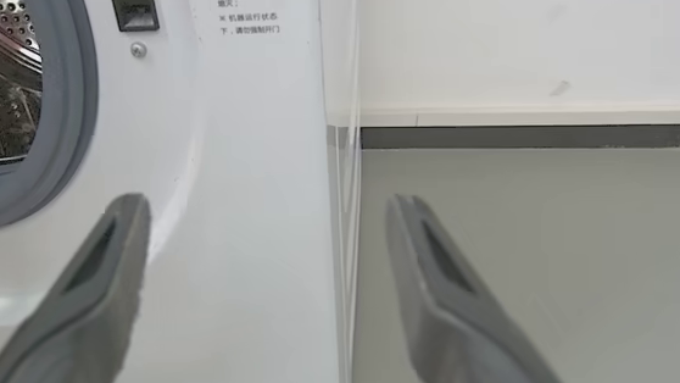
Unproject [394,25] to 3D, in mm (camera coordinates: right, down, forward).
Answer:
(79, -251, 915)

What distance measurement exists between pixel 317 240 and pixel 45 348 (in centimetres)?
30.3

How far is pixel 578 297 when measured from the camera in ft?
2.534

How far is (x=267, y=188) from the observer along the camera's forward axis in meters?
0.351

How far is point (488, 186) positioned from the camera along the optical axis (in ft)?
3.128

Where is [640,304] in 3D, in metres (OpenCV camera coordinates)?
(0.352, 0.133, 0.760)

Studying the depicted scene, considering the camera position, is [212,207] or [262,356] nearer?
[212,207]

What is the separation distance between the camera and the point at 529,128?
995mm

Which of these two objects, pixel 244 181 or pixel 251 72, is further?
pixel 244 181

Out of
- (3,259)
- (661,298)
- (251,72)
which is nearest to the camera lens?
(251,72)

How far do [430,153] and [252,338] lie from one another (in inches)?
25.68

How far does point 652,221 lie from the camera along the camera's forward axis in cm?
87.1

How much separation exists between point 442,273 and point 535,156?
37.82 inches

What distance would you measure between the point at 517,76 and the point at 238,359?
67.3 centimetres

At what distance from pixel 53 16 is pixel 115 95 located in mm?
56

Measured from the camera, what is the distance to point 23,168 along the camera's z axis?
373 millimetres

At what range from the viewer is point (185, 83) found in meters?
0.327

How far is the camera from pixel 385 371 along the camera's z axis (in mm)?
696

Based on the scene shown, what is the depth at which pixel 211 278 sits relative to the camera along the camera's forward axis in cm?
40.2

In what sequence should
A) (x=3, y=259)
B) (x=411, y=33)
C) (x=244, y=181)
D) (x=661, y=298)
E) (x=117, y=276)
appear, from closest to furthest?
1. (x=117, y=276)
2. (x=244, y=181)
3. (x=3, y=259)
4. (x=661, y=298)
5. (x=411, y=33)

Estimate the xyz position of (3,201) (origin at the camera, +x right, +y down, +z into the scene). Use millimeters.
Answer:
(-236, 7, 393)

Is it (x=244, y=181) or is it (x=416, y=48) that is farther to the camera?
(x=416, y=48)

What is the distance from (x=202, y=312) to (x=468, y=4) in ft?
2.123
